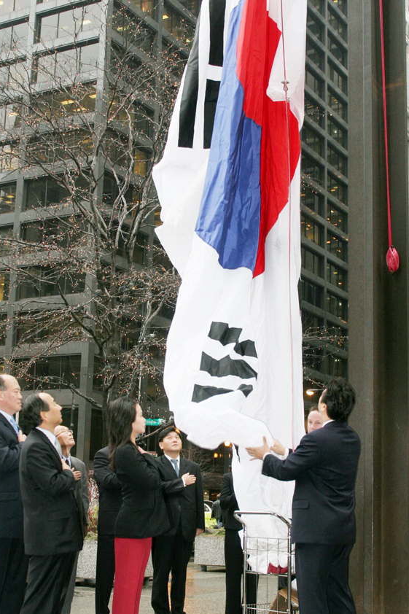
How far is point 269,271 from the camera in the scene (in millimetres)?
6051

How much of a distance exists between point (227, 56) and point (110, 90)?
1235 centimetres

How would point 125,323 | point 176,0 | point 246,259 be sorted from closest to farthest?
point 246,259
point 125,323
point 176,0

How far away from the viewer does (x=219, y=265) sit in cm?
569

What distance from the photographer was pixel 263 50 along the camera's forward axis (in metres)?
6.26

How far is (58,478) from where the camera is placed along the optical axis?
5.56 metres

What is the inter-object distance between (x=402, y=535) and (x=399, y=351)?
1414 millimetres

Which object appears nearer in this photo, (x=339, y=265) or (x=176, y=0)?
(x=176, y=0)

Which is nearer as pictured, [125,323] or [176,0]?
[125,323]

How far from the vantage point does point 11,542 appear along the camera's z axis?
6.13m

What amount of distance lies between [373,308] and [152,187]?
10349mm

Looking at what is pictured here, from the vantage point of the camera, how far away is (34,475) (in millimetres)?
5548

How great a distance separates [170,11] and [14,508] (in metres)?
48.4

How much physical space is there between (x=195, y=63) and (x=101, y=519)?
4.44m

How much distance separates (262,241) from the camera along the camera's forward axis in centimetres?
604

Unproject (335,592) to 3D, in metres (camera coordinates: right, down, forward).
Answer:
(0.93, 2.03, 5.34)

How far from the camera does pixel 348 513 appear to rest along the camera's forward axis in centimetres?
538

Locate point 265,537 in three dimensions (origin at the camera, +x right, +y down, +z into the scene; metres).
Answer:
(0.48, 1.82, 5.94)

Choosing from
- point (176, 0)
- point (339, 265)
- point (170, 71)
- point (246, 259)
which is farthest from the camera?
point (339, 265)

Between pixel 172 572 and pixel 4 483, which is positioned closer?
pixel 4 483

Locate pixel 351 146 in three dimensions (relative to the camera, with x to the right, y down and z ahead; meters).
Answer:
(1.21, -1.31, 6.27)

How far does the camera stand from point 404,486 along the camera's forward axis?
18.9 feet

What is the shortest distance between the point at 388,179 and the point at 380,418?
1950 millimetres
